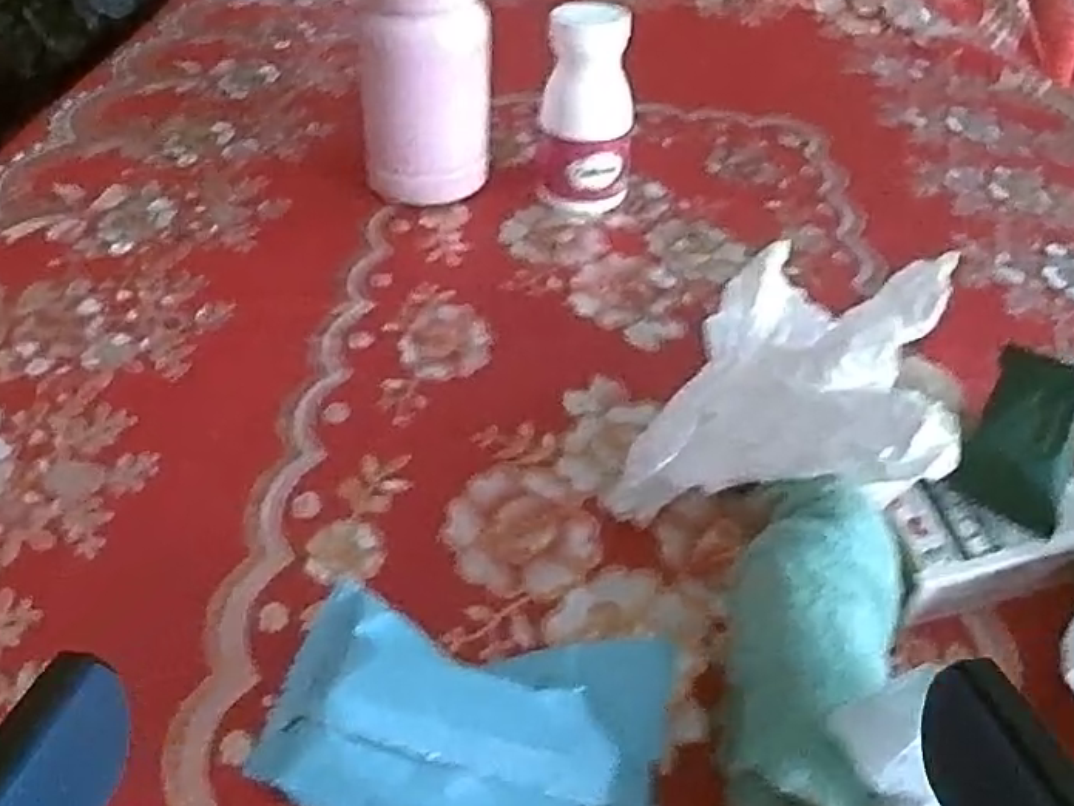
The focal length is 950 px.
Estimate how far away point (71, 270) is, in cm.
46.7
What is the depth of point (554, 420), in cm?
38.9
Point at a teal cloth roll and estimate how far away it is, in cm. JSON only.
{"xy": [817, 595], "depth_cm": 25.6}
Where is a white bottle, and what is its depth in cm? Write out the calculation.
Location: (585, 113)
Endpoints: (540, 107), (633, 110)
Apparent span = √((633 - 540)² + (110 - 107)²) = 93 px
Real span ≈ 4.9 cm
Depth = focal length × real span / apparent span = 950 × 4.9 / 93 = 50.1 cm
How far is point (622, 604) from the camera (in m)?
0.320
